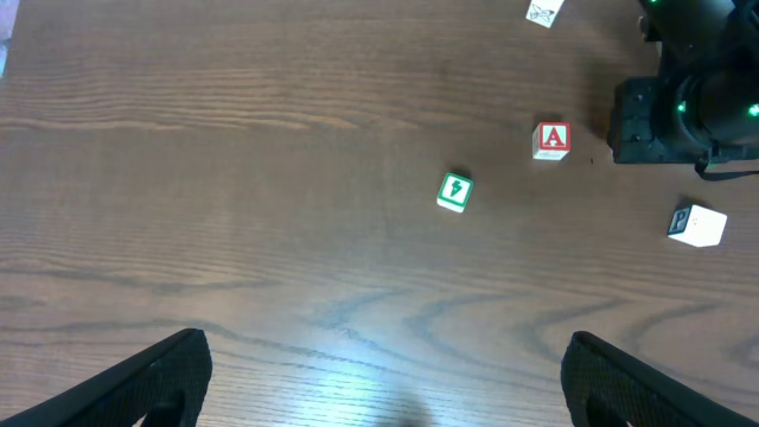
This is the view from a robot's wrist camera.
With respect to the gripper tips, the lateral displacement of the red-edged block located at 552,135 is 6.7 inches to the right.
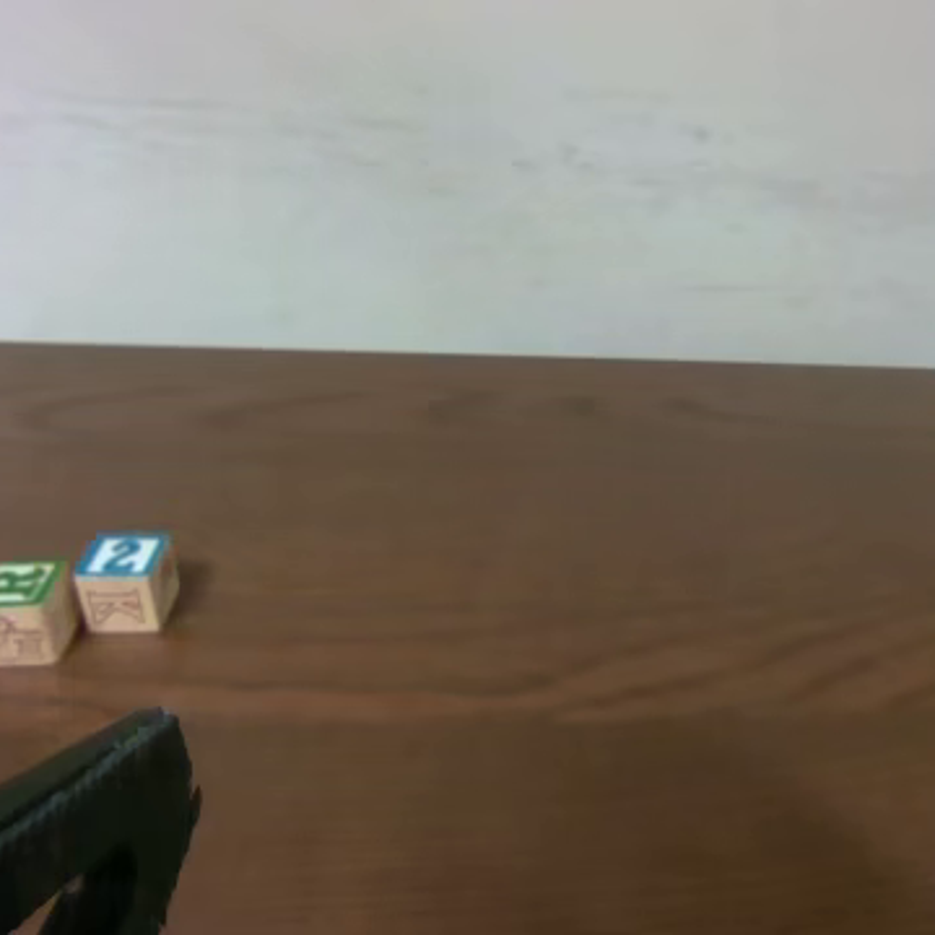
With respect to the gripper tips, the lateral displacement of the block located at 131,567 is 7.4 inches to the left.
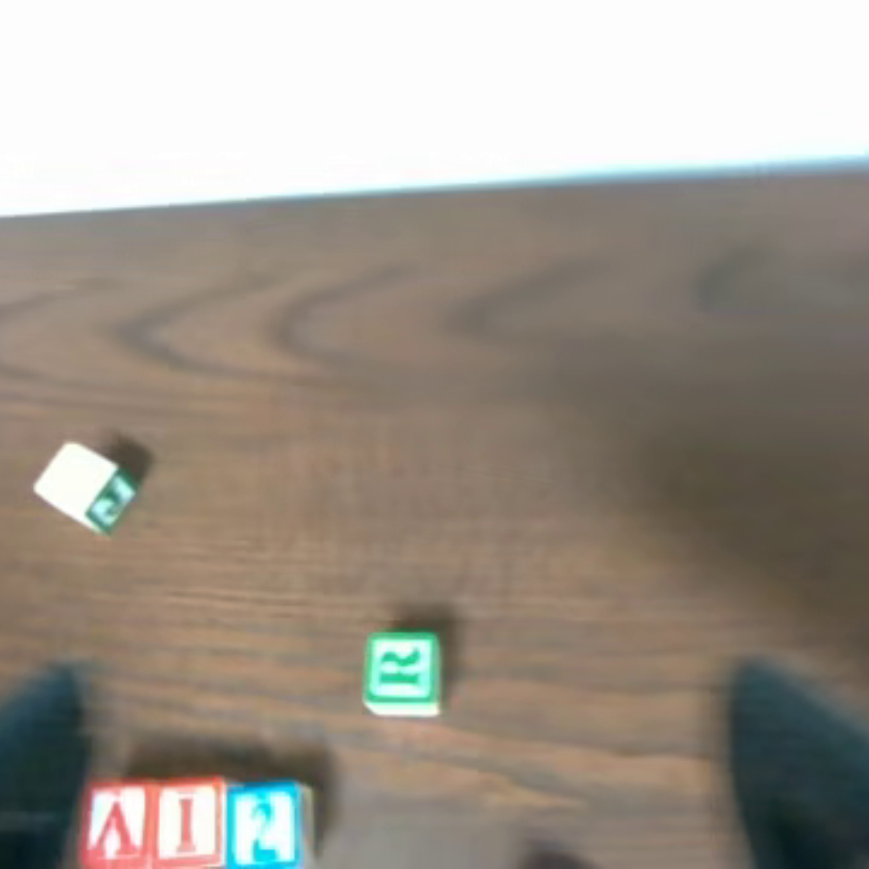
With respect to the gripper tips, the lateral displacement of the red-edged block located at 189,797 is 3.3 inches to the left.
